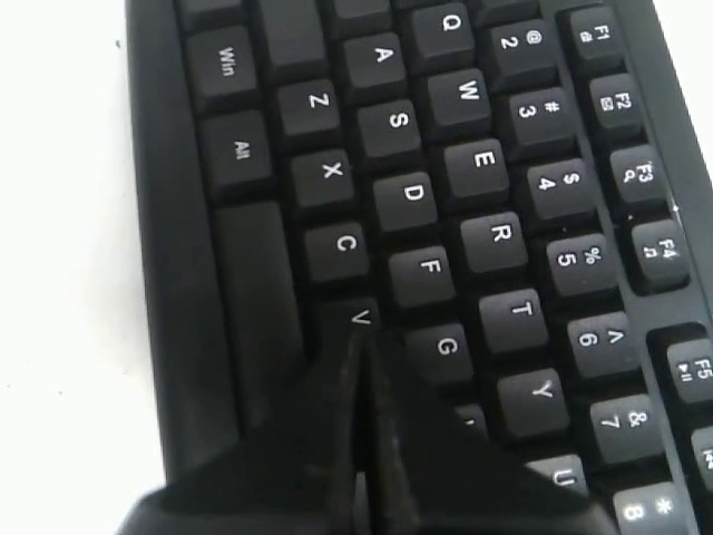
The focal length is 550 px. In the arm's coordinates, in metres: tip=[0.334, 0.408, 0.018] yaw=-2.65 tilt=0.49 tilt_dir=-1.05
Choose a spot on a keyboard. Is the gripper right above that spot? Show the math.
Keyboard: at (479, 167)
Spot straight below the gripper: (362, 394)
Gap right in the picture: about 0.028 m
Gap up in the picture: about 0.054 m
Picture right, in the arm's axes = (cos(yaw), sin(yaw)) = (cos(-2.65), sin(-2.65)) = (-0.882, -0.472)
Picture up, in the arm's axes = (-sin(yaw), cos(yaw)) = (0.472, -0.882)
Move = gap right * picture right + gap up * picture up = 0.028 * (-0.882, -0.472) + 0.054 * (0.472, -0.882) = (0.001, -0.061) m
New position = tip + move = (0.334, 0.408) + (0.001, -0.061) = (0.335, 0.347) m
Distance to move = sqrt(0.001^2 + (-0.061)^2) = 0.061 m
Lined up (within 0.02 m)? 0.061 >= 0.02, so no
